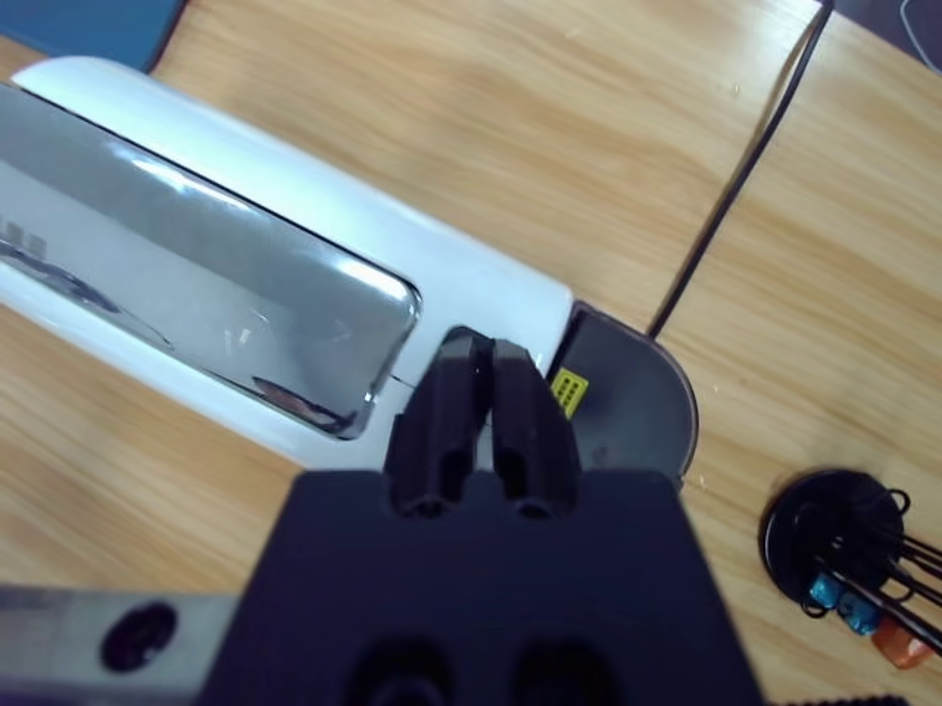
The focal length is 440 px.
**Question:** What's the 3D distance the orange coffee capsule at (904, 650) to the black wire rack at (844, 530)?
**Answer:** ~0.098 m

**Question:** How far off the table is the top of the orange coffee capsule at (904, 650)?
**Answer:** ~0.107 m

